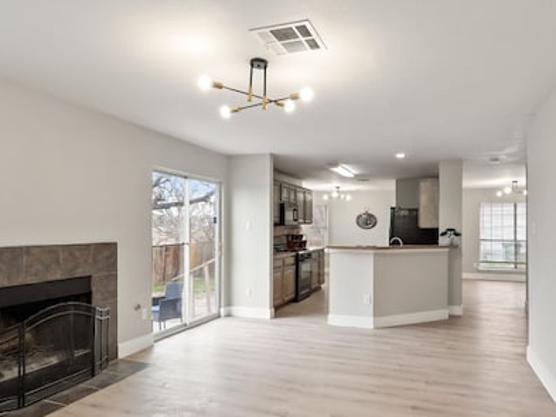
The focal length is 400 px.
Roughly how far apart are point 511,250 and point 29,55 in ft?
36.0

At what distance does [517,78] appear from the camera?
9.86 ft

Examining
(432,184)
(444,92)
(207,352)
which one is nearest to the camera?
(444,92)

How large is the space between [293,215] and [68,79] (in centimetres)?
506

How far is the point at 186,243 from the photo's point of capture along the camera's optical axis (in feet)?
18.5

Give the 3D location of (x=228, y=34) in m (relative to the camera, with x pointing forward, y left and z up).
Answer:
(2.56, 0.29, 1.05)

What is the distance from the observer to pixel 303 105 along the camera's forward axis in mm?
3877

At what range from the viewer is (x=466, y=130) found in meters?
4.64

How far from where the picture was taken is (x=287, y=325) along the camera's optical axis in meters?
5.70

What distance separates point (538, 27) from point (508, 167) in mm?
5581

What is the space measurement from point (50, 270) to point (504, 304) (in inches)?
281

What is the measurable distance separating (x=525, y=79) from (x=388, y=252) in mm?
3068

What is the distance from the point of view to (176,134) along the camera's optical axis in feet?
17.1

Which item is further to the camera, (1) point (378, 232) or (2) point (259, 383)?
(1) point (378, 232)

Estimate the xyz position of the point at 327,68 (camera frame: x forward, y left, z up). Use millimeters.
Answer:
(3010, -382, 1026)

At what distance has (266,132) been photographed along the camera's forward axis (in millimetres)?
4950

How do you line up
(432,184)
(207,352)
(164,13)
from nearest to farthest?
(164,13), (207,352), (432,184)

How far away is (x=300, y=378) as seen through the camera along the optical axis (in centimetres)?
365

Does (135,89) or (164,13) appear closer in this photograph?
(164,13)

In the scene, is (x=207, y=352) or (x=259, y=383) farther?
(x=207, y=352)

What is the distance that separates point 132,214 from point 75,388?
1856 mm

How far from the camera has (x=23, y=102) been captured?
3.57 meters

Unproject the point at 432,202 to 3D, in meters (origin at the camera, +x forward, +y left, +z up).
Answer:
(7.58, -3.03, 0.10)
